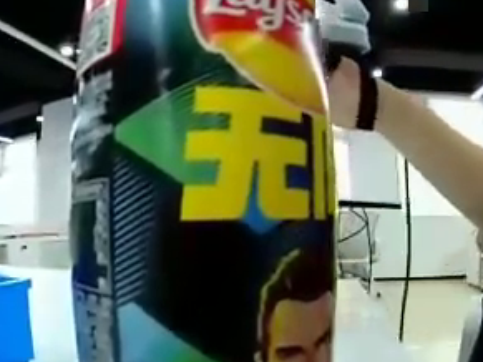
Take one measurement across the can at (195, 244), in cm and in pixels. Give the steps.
Actual size ≈ 5.3 cm
Opposite edges: (72, 244), (334, 244)
Apparent size = 334 - 72 = 262 px
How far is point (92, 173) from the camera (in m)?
0.062
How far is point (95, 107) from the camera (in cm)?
6.2
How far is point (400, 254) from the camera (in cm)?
407.7
